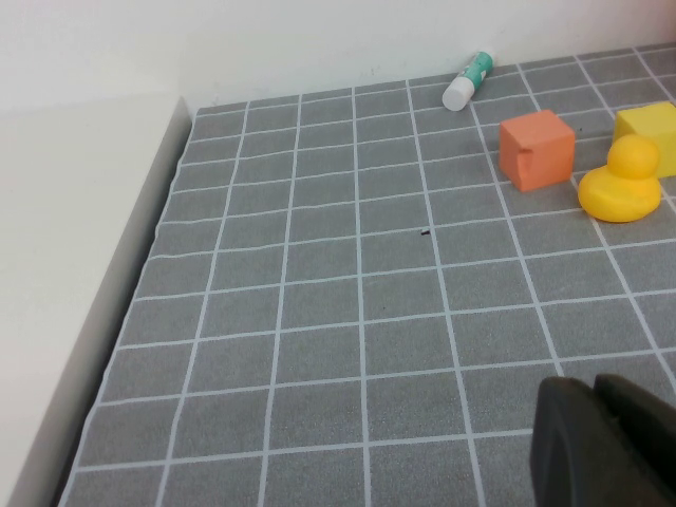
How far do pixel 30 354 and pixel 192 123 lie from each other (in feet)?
1.03

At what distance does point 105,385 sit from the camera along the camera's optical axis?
384 millimetres

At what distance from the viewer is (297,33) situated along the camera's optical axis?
2.010ft

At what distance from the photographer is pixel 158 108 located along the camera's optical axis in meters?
0.65

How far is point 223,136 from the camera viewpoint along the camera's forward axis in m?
0.61

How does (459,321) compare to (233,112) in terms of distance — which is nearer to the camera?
(459,321)

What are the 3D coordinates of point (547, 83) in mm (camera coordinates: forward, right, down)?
(578, 192, -160)

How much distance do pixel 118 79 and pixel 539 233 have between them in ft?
1.50

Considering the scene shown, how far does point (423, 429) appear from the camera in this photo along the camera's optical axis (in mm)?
321

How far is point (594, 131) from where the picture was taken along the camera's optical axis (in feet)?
1.66

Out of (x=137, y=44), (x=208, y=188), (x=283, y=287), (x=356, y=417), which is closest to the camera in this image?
(x=356, y=417)

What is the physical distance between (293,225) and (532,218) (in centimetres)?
17.1

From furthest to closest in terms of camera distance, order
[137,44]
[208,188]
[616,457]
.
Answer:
[137,44] > [208,188] > [616,457]

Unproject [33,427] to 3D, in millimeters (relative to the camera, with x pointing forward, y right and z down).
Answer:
(355, -166, 91)

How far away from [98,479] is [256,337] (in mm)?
115

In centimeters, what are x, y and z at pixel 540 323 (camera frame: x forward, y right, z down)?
(36.2, 11.6, 3.5)

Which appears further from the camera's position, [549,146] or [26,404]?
[549,146]

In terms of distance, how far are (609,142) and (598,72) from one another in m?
0.12

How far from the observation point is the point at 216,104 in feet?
2.19

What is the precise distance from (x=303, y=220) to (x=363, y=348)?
142 millimetres

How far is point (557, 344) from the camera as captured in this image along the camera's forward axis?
34.8cm

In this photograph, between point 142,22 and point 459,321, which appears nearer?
point 459,321

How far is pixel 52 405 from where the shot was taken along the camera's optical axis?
1.206ft
